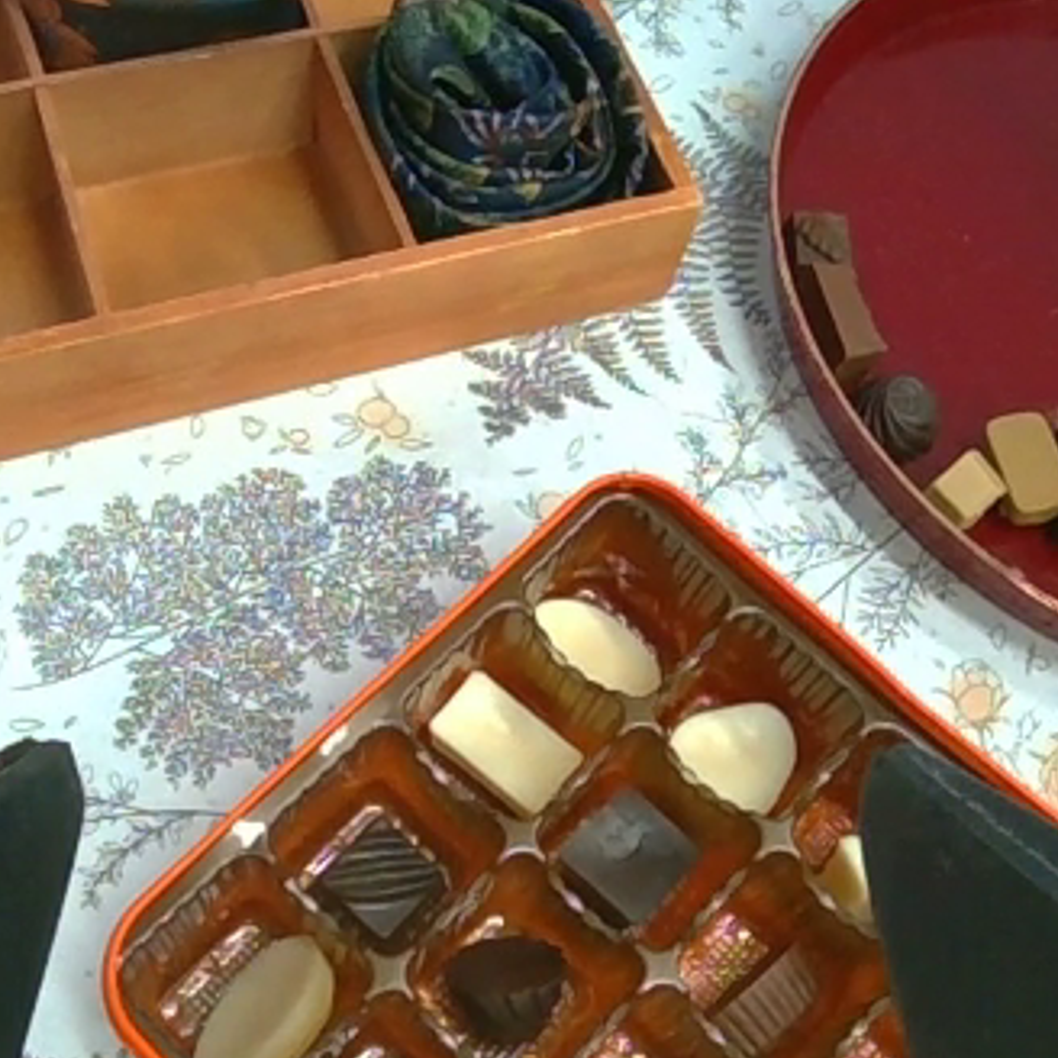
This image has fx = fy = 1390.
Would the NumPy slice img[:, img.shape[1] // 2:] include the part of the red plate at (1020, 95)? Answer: yes
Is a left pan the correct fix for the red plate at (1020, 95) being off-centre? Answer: no
